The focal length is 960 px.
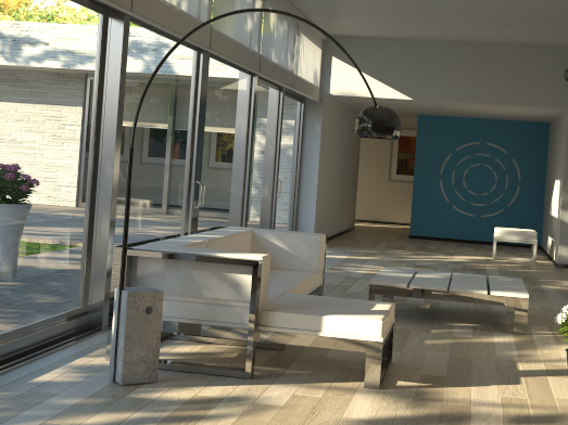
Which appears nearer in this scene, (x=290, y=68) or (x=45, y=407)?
(x=45, y=407)

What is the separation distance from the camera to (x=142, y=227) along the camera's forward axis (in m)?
7.08

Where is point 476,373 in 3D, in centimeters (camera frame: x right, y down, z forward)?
(115, 96, 578)

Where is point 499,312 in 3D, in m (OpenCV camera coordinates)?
(1.88, 0.88, 8.41)

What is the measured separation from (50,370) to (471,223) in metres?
12.5

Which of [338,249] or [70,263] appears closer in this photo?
[70,263]

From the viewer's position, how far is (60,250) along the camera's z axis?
5.93 m

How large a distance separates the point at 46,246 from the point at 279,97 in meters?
6.41

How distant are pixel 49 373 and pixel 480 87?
9466 mm

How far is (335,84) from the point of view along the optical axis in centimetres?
1370

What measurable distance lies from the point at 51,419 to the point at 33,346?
1.39 m

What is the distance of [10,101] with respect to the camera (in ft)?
16.9

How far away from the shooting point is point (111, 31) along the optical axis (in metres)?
6.27

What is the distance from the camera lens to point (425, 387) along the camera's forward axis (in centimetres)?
532

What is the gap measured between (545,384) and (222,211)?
432cm

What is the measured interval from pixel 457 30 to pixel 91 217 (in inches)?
289

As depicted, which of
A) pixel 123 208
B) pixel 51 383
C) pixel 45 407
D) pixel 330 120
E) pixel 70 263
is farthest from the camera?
pixel 330 120

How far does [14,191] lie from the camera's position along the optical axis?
208 inches

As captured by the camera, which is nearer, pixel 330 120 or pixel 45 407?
pixel 45 407

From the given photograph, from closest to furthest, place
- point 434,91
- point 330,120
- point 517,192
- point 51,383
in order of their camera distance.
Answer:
point 51,383 → point 434,91 → point 330,120 → point 517,192

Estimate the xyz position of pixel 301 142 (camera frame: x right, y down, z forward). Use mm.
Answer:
(251, -1006, 13758)

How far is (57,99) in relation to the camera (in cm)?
569

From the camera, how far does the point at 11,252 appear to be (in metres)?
5.31
